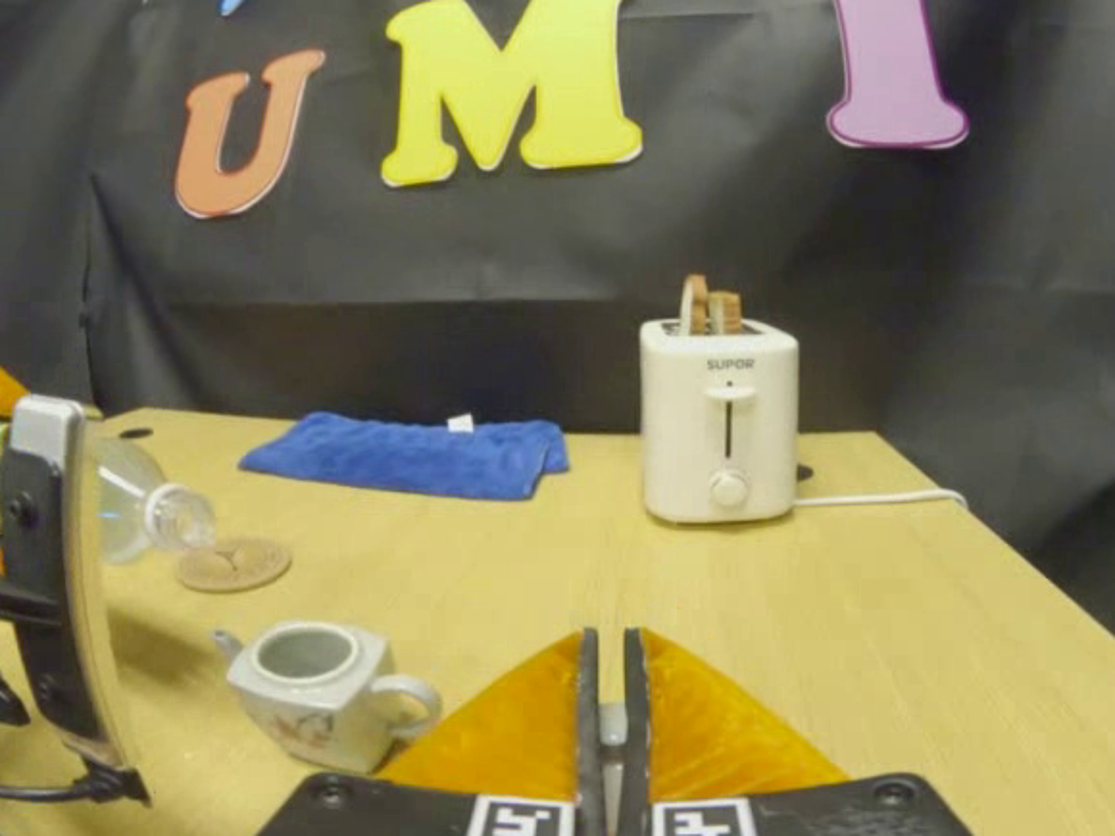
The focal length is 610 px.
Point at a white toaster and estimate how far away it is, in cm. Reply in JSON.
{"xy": [721, 383], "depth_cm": 44.8}
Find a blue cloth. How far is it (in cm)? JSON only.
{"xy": [346, 450], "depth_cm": 61.2}
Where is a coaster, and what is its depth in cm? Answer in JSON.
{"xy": [235, 565], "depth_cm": 35.9}
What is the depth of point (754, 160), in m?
0.615
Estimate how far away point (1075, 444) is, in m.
0.535
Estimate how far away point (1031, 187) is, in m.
0.529
